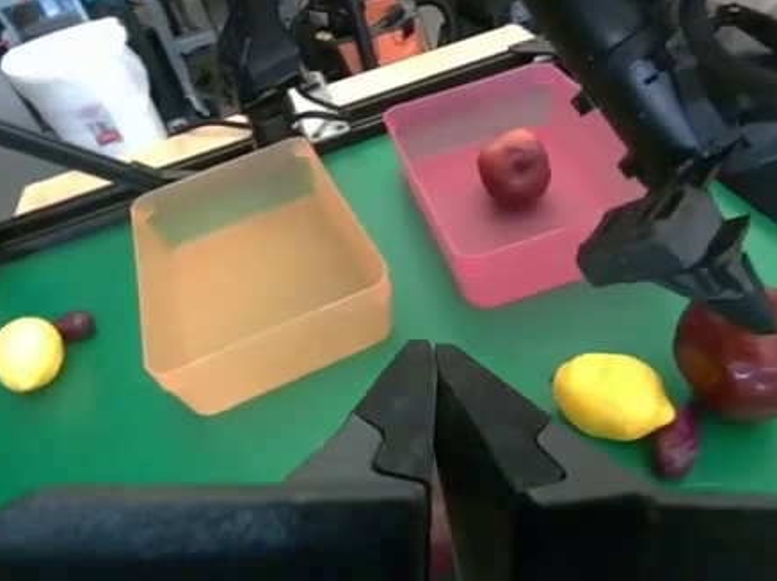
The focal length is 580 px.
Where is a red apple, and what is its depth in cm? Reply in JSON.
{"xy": [749, 370], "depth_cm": 30.7}
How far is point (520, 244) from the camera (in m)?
0.406
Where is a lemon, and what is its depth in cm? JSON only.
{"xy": [612, 397], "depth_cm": 34.1}
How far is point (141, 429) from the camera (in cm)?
44.4
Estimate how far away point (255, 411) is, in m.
0.435
